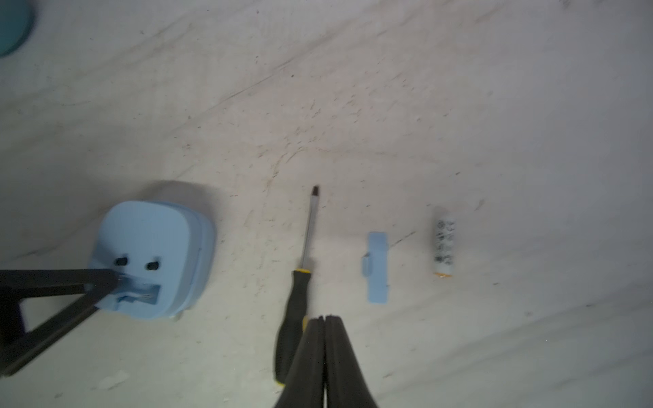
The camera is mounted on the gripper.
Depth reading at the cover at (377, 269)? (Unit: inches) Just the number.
8

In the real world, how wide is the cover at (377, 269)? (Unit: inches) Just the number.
1

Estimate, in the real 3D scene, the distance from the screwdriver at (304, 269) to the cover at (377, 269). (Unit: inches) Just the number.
3

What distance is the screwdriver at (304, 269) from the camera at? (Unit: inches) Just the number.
8

